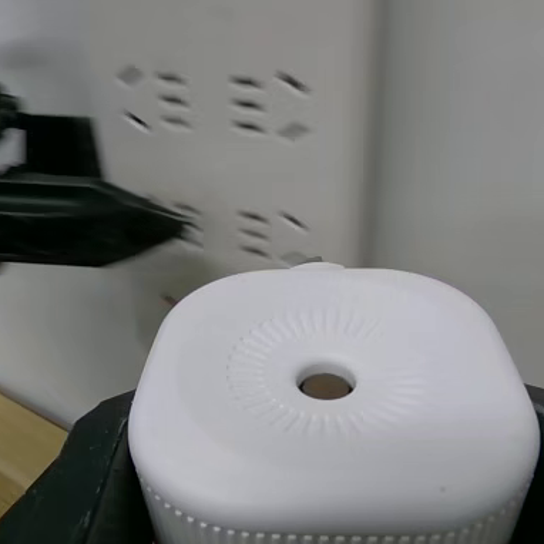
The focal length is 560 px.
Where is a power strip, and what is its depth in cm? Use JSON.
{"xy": [232, 103], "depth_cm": 16.6}
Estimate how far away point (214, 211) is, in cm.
19.2
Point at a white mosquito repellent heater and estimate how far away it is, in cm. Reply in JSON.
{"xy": [333, 426], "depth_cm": 7.1}
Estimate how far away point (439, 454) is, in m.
0.067
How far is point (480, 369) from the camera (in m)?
0.079
